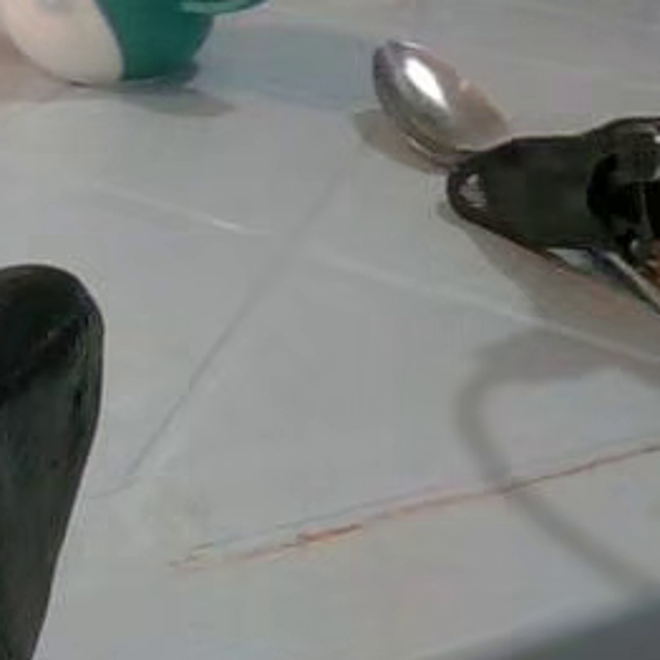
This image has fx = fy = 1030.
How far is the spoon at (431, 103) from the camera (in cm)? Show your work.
Real span ~ 2.9 cm
Edges: (401, 134), (460, 75)
Span in pixels = sqrt((460 - 401)**2 + (134 - 75)**2) = 83 px
Depth = focal length * real span / span in pixels = 1030 * 2.9 / 83 = 36.0 cm
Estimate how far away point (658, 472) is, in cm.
20.5
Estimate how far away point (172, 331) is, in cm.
23.7
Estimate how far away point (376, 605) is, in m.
0.168
